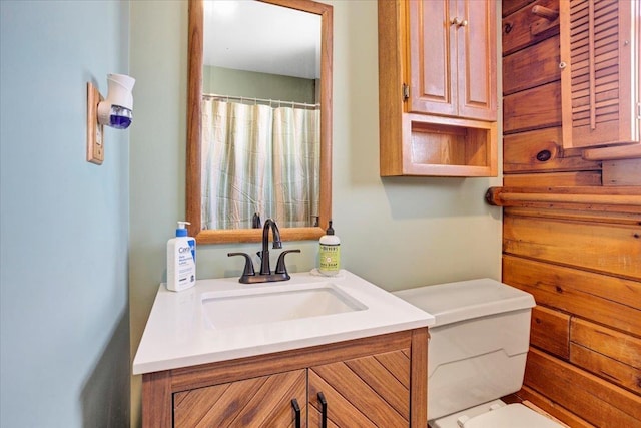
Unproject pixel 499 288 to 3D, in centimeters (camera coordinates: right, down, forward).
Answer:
(74, 31, 134)

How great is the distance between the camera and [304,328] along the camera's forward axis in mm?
734

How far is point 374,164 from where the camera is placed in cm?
135

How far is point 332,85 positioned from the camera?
50.1 inches

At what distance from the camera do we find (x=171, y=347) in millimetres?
640

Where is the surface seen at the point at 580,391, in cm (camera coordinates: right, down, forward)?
(100, 68, 124)

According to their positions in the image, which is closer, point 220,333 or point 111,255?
point 220,333

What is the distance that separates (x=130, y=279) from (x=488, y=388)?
132 centimetres

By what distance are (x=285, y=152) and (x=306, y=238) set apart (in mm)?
334

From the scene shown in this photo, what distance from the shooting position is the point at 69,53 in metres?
0.58

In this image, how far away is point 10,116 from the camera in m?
0.39

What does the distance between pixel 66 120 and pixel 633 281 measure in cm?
165

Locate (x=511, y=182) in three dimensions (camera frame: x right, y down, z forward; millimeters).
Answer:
(925, -151, 1562)

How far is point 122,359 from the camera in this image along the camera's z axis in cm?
99

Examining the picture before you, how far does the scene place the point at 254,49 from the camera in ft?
3.83

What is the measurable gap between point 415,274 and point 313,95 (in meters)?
0.87

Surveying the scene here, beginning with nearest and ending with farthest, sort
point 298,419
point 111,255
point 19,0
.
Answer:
point 19,0 → point 298,419 → point 111,255

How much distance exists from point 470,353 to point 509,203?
731 millimetres

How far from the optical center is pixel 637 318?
1.08 m

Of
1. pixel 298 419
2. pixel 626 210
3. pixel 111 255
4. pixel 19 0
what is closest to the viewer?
pixel 19 0

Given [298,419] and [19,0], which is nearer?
[19,0]

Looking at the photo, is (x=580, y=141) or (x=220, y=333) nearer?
(x=220, y=333)

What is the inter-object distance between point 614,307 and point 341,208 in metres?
1.04
